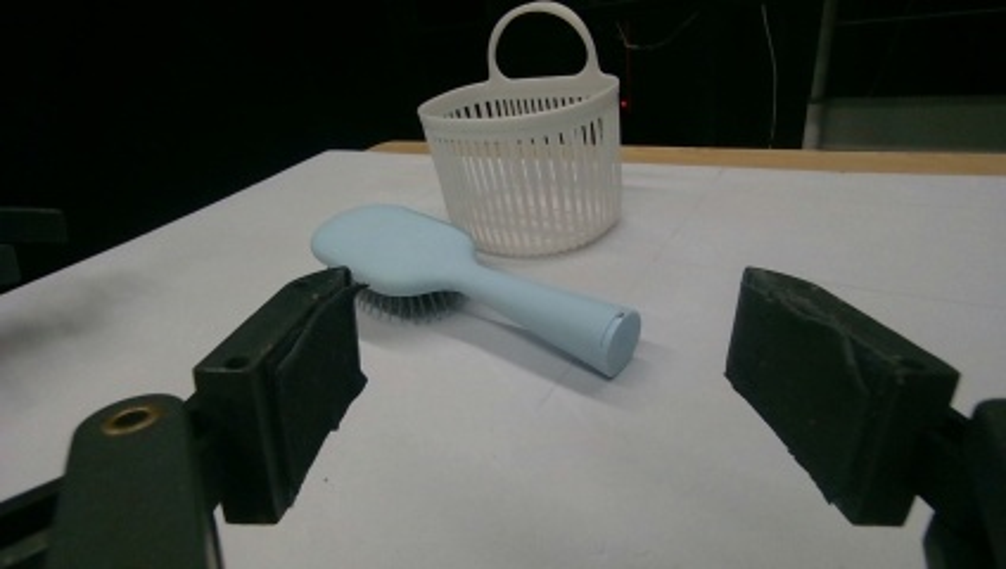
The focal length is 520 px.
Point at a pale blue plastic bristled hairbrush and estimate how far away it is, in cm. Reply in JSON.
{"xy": [406, 254], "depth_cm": 28.6}
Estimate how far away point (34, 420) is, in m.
0.283
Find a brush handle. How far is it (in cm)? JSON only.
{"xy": [589, 325], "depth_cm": 21.8}
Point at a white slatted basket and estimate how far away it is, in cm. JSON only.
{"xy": [523, 133], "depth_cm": 28.2}
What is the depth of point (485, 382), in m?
0.243
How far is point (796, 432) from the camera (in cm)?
8.3
